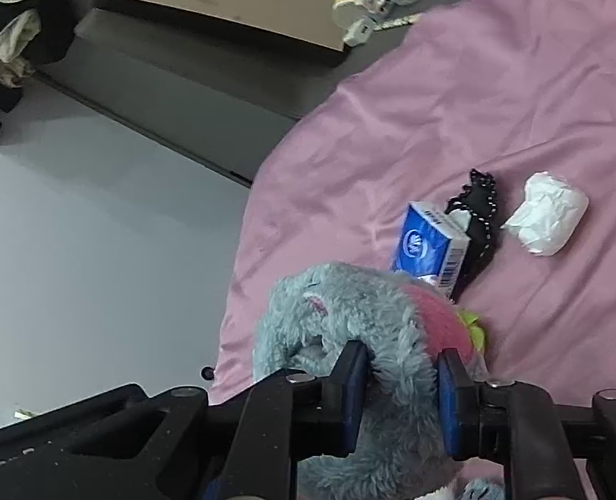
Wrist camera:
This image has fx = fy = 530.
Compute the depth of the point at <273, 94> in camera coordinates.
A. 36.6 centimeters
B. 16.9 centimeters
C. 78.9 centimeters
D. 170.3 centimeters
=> C.
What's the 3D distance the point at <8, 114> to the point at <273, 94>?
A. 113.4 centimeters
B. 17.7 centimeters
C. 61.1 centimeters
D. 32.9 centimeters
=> A.
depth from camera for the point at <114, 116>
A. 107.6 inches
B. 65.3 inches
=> B.
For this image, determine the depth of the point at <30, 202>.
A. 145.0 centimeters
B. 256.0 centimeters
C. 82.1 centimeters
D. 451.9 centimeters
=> A.
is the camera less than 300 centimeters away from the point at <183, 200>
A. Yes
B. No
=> A.
